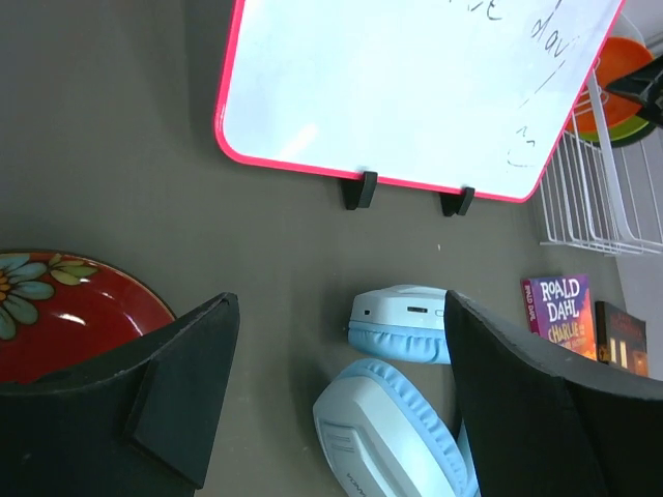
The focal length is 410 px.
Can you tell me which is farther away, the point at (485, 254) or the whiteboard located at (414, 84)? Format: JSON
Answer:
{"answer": "point at (485, 254)"}
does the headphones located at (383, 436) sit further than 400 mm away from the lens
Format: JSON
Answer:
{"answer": false}
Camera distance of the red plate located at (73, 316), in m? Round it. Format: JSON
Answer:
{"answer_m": 0.21}
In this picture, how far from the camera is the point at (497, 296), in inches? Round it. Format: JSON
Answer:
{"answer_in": 19}
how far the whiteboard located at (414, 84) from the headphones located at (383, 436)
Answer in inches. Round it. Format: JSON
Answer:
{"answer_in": 10}
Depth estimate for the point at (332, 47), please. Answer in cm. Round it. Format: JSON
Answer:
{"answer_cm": 27}
